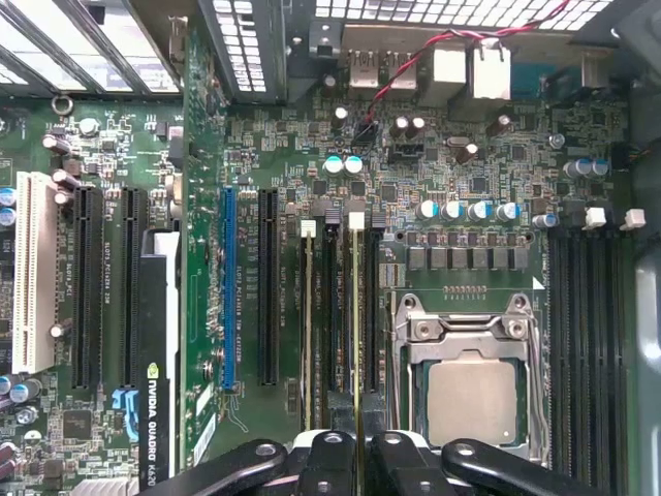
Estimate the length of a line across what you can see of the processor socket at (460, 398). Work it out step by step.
Real span ≈ 4.4 cm
Edge pixels: (427, 398), (516, 398)
Apparent span = 516 − 427 = 89 px
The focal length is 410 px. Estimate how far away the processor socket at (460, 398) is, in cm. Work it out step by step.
Depth = focal length × real span ÷ apparent span = 410 × 4.4 ÷ 89 = 20.3 cm
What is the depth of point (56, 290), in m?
0.183
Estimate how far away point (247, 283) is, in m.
0.193
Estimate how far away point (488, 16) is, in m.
0.160
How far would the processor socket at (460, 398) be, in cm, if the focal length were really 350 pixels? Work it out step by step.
Depth = focal length × real span ÷ apparent span = 350 × 4.4 ÷ 89 = 17.3 cm
